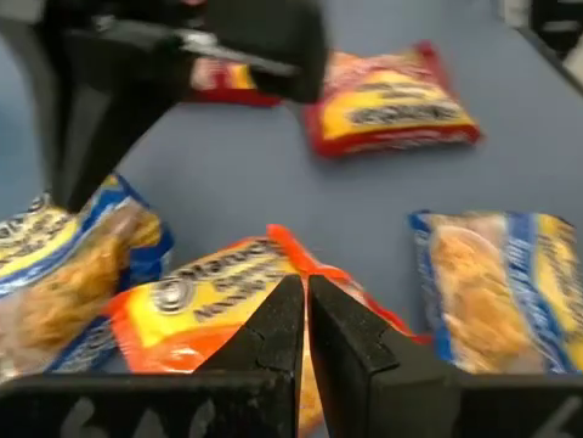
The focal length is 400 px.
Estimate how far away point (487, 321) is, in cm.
20.7
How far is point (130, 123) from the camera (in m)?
0.173
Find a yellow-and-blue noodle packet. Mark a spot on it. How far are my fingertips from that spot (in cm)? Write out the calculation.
Where the fingertips would meet: at (306, 291), depth ≈ 11.0 cm
Yellow-and-blue noodle packet: at (11, 298), depth ≈ 20.4 cm
Forward = object depth − fingertip depth = 20.4 − 11.0 = 9.4 cm
Right of the fingertips ≈ -14.5 cm
Down from the fingertips ≈ 2.1 cm
Total distance = √(forward² + right² + down²) = √(9.4² + (-14.5)² + 2.1²) = 17.4 cm
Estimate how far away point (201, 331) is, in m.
0.200
